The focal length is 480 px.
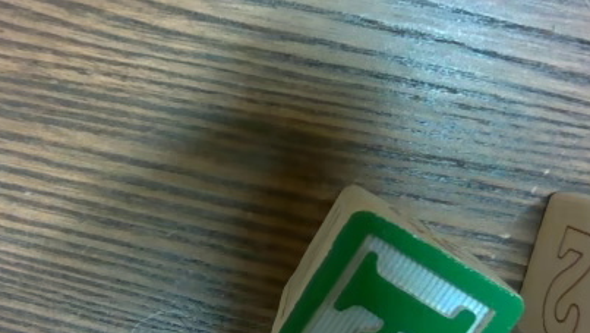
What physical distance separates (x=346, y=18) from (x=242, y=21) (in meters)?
0.021

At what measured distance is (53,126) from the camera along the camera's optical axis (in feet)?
0.341

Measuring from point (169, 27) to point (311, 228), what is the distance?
0.052m

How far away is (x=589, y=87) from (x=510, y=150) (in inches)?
0.73

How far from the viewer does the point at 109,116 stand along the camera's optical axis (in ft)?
0.337

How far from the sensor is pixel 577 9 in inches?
3.77

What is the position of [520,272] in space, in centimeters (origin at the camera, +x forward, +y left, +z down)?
(10.0, -4.7, 2.2)

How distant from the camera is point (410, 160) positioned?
10.0cm

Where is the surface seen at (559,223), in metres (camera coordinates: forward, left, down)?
(0.092, -0.050, 0.011)

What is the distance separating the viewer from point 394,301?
70 millimetres

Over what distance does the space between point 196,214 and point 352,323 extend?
0.046 m

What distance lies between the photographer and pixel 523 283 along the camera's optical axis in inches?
3.95

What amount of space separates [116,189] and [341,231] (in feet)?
0.190

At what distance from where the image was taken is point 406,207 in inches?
3.95

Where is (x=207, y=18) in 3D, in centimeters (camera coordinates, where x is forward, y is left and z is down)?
(10.0, 1.8, -3.1)

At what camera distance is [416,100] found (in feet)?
0.324

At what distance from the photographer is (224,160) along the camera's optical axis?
0.102 m

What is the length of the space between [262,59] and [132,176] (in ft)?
0.125
